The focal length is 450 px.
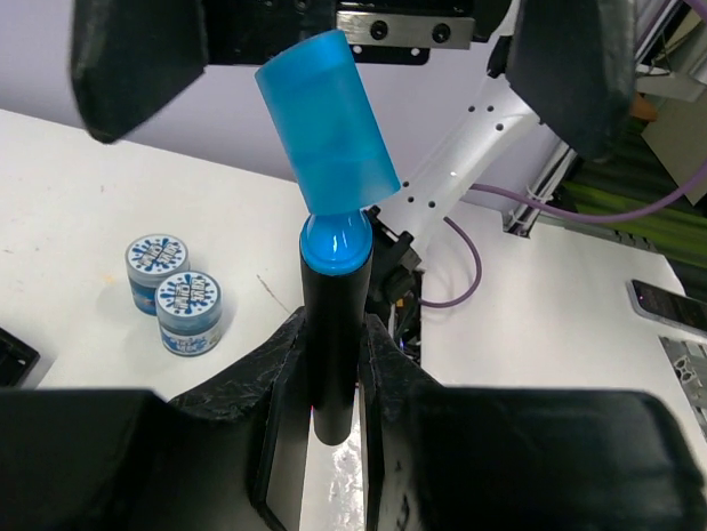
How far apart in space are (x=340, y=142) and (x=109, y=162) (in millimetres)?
701

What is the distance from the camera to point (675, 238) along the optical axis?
256.6cm

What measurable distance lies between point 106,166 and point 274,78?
2.265ft

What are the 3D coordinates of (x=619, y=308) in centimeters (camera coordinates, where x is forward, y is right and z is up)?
(69.7, 41.8, -6.8)

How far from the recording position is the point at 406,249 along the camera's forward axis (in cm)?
44.8

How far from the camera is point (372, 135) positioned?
0.084 m

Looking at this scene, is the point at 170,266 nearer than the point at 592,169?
Yes

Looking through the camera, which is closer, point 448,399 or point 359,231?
point 448,399

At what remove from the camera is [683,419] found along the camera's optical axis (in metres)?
0.575

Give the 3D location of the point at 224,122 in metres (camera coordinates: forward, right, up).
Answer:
(0.720, -0.207, 0.228)

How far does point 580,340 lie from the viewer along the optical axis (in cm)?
63.1

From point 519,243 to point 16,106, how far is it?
2.832 ft

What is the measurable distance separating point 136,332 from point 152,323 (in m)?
0.019

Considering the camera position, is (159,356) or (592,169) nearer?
(159,356)

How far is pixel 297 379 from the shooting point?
8.8 centimetres

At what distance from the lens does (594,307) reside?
68.4 centimetres

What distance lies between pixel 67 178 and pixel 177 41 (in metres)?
0.631

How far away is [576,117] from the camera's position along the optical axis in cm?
8.3

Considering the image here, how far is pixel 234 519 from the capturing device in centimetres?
4.9

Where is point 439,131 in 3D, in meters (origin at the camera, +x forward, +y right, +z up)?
(0.704, 0.134, 0.209)

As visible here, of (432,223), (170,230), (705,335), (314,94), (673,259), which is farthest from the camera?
(673,259)

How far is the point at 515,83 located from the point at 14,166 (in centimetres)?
72.7

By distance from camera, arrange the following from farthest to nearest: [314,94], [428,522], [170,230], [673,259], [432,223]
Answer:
[673,259] > [170,230] > [432,223] > [314,94] > [428,522]
